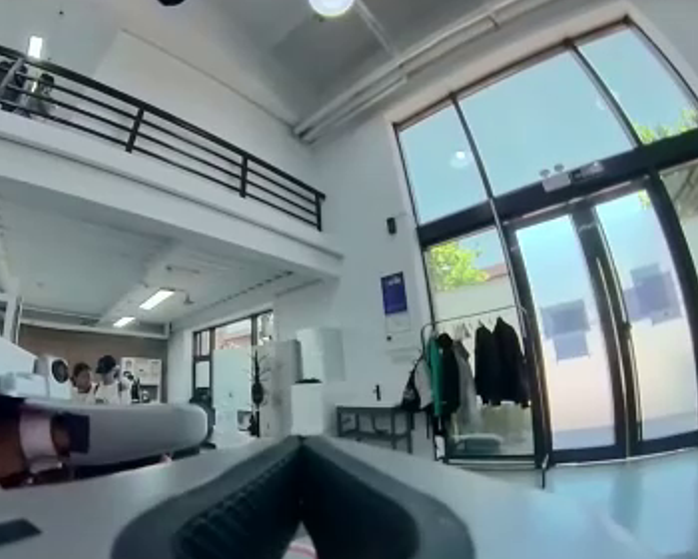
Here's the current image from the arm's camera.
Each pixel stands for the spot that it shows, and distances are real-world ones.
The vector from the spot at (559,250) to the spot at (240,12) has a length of four hundred eighty-seven centimetres.
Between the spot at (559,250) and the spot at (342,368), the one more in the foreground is the spot at (559,250).
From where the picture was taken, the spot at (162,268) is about three hundred nineteen centimetres away.
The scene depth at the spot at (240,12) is three hundred seventeen centimetres.
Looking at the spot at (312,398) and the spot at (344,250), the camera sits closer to the spot at (312,398).
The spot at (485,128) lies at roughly three hundred thirty-six centimetres from the camera.
